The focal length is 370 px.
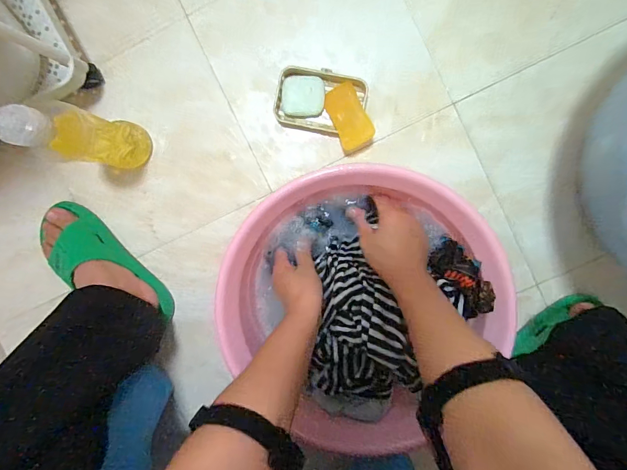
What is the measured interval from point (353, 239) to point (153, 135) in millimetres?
348

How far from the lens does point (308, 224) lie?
518 mm

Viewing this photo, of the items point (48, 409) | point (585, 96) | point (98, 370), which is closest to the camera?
point (48, 409)

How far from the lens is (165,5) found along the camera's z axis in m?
0.525

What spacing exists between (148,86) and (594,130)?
645 mm

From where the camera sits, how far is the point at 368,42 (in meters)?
0.530

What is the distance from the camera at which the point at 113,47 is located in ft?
1.748

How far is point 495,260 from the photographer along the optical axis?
1.462ft

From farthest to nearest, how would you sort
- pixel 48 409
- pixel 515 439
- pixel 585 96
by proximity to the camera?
pixel 585 96, pixel 48 409, pixel 515 439

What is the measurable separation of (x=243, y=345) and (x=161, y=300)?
186 millimetres

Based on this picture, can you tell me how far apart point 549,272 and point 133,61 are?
710mm

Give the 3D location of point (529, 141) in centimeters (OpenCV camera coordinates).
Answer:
(30.1, -13.3, 52.3)

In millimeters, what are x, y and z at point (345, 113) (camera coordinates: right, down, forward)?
(44, -174, 513)

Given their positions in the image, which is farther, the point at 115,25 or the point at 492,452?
the point at 115,25

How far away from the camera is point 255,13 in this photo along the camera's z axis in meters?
0.530

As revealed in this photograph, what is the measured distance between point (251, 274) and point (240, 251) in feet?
0.209

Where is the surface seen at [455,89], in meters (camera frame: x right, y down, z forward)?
(0.204, -0.213, 0.530)

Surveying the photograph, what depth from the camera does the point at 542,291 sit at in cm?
58.2

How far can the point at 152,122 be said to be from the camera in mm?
556

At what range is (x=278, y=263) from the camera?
504 millimetres

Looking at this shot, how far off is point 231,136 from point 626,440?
0.596 metres

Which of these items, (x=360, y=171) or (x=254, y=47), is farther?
(x=254, y=47)

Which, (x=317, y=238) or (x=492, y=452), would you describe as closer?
(x=492, y=452)
